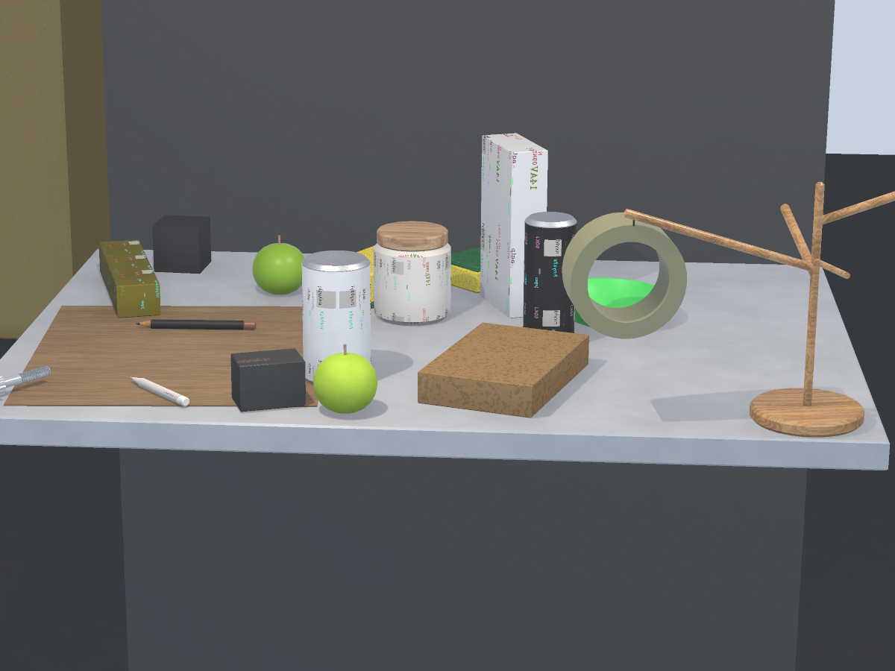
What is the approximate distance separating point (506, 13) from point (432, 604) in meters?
0.783

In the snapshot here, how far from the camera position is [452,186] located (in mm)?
2627

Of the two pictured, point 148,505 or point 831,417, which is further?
point 148,505

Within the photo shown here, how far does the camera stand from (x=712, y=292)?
238.8 cm

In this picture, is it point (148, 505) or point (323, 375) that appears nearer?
point (323, 375)

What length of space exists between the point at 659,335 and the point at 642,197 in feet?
1.376

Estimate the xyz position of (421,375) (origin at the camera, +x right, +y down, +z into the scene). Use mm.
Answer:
(-25, 38, 2007)

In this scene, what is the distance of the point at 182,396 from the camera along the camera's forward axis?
2.000m

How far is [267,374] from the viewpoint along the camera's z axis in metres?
1.982

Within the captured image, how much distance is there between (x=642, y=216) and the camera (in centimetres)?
189.8

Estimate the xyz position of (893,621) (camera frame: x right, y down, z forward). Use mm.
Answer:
(697, 447, 3318)

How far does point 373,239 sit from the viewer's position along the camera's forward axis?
2654 mm

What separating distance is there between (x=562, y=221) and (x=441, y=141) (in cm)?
49.6

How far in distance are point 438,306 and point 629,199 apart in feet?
1.474

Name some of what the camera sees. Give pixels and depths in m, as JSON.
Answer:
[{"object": "box", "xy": [268, 379], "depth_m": 1.983}]

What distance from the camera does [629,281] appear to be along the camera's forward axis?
7.627 feet

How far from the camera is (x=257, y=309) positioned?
2.307m

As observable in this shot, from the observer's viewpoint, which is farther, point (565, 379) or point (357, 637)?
point (357, 637)
